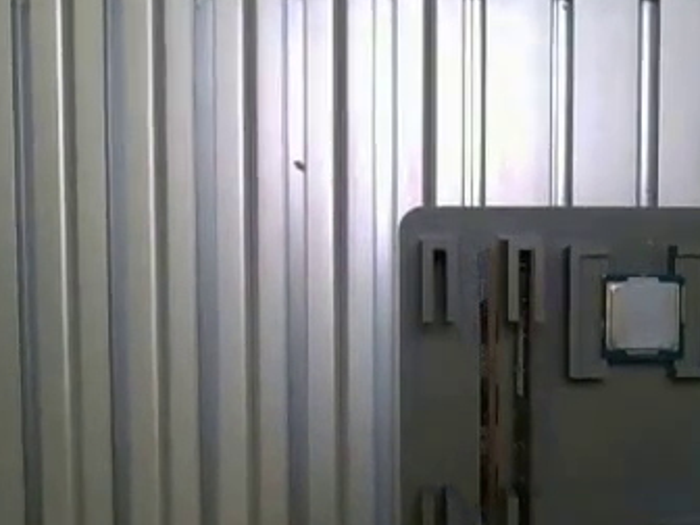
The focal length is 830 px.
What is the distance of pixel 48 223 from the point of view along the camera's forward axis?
0.378 m

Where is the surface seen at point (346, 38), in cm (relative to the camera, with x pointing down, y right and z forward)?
(-9.8, -0.1, 37.2)

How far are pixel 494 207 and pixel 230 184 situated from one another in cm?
11.7

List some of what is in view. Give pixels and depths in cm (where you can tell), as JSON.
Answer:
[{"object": "ram", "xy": [492, 417]}, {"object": "small square chip", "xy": [642, 319], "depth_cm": 34.3}]

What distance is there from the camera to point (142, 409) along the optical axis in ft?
1.230

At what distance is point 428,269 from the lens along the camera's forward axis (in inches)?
13.48

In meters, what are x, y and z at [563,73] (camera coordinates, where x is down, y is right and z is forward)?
(-0.084, 0.096, 0.367)

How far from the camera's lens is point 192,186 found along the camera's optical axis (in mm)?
375

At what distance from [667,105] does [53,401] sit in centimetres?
30.5

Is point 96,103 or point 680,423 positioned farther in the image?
point 96,103

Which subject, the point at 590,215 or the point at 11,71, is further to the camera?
the point at 11,71

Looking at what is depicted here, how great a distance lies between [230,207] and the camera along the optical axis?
0.374m

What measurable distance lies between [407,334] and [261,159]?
0.330 ft

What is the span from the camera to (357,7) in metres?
0.371

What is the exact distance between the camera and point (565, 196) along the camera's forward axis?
1.196 ft

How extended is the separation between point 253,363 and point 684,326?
191 mm

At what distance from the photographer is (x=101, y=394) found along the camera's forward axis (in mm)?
376
